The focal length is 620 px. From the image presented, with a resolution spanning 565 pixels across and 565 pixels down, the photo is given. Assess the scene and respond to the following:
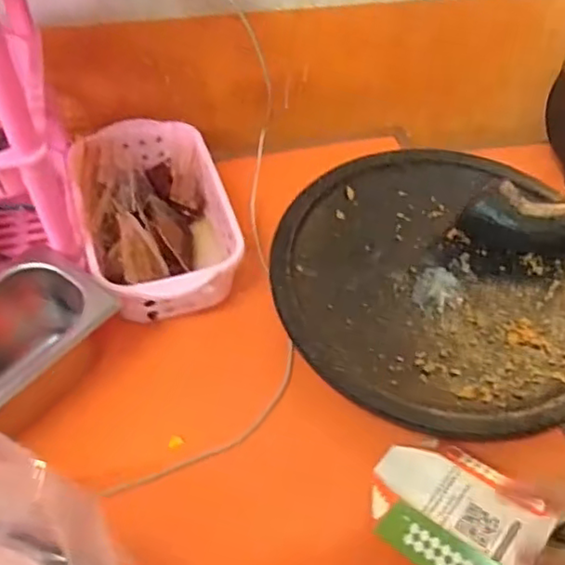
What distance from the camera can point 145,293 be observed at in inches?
22.11

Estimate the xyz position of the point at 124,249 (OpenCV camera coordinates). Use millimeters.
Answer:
(-147, -31, 587)

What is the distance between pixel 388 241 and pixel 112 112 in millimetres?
394

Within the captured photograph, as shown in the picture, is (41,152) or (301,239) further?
(301,239)

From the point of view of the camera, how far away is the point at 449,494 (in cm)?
49.7

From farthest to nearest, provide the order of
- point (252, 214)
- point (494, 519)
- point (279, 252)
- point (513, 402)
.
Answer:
point (252, 214)
point (279, 252)
point (513, 402)
point (494, 519)

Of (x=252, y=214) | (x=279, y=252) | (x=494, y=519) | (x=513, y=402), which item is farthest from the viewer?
(x=252, y=214)

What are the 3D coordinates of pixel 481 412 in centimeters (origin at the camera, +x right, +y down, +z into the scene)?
(16.8, 10.9, 51.8)

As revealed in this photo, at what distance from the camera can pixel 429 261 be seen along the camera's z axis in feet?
2.15

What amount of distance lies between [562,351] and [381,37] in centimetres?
47.7

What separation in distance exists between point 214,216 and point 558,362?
0.37 m

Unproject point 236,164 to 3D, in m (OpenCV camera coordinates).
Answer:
(-0.059, -0.151, 0.796)

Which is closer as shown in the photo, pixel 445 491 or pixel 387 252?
pixel 445 491

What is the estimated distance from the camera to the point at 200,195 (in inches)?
27.50

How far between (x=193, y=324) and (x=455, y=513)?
308 millimetres

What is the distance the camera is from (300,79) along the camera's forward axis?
838 mm

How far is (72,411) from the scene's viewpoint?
0.57 meters

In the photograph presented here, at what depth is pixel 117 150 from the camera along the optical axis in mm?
695

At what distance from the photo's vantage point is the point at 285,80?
2.727 ft

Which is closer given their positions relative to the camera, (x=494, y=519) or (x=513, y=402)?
(x=494, y=519)

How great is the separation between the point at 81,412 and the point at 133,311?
0.10m

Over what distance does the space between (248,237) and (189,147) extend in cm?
11.9

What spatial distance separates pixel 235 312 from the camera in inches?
25.73
